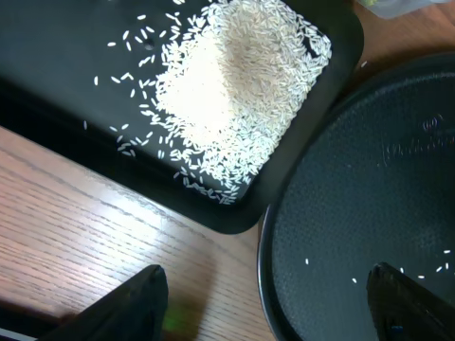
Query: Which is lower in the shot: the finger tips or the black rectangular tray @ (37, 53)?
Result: The finger tips.
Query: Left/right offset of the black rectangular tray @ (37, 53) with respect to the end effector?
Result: Left 16.5 centimetres.
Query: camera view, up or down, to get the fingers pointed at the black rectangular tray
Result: Up.
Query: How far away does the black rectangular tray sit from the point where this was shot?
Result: 21.7 centimetres.
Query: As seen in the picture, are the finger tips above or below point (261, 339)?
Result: Above.
